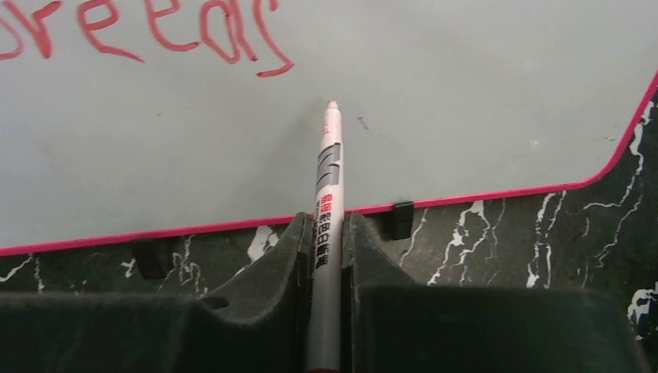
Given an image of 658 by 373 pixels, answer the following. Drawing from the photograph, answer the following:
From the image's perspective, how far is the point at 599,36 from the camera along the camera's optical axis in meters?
0.221

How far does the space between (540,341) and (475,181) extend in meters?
0.260

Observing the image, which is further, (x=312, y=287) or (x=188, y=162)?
(x=188, y=162)

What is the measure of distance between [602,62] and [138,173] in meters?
0.263

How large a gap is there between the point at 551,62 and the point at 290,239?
191 mm

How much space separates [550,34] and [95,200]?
259 millimetres

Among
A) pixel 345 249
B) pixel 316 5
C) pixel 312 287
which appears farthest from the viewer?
pixel 316 5

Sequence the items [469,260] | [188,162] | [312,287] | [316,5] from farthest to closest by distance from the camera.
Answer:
[469,260]
[188,162]
[316,5]
[312,287]

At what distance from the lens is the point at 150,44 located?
19.2 cm

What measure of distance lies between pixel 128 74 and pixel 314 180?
111 mm

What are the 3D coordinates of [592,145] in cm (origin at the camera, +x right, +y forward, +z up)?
(17.4, 27.3, 2.7)

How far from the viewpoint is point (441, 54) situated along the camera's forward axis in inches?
8.45

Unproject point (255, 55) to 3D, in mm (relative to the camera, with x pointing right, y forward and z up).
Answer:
(-34, 202, 61)

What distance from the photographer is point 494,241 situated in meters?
0.316

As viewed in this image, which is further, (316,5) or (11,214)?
(11,214)

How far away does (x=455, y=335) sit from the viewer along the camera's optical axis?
0.105ft

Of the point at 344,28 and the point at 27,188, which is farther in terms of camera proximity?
the point at 27,188

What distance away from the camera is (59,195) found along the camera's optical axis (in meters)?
0.236

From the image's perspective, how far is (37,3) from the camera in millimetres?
175

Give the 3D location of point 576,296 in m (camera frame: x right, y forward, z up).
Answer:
(0.020, 0.034, -0.009)

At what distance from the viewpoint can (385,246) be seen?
30.7 centimetres

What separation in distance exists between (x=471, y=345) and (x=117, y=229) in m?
0.263

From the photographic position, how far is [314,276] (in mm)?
93
